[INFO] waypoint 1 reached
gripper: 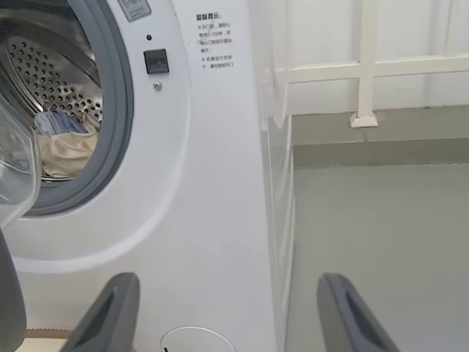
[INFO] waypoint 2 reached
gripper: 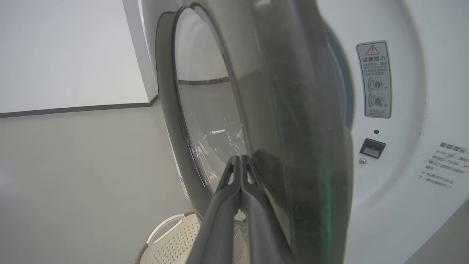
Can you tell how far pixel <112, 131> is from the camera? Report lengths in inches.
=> It's roughly 45.8 in from the lens.
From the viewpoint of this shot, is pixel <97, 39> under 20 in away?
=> nope
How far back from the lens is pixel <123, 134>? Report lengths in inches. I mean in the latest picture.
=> Pixel <123, 134> sits about 44.6 in away.
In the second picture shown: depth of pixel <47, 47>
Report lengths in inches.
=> Estimated at 43.6 in.
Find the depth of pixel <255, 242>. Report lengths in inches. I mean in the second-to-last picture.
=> Around 18.4 in.
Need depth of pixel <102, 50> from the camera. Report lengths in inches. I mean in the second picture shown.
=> It's about 49.8 in away.
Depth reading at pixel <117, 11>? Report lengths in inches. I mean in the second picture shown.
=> 47.6 in, roughly.
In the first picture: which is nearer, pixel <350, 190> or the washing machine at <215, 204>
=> The washing machine at <215, 204> is closest.
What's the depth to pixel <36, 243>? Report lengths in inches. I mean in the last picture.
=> Approximately 20.9 in.
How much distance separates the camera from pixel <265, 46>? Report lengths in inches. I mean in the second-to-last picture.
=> I'd say 17.2 in.
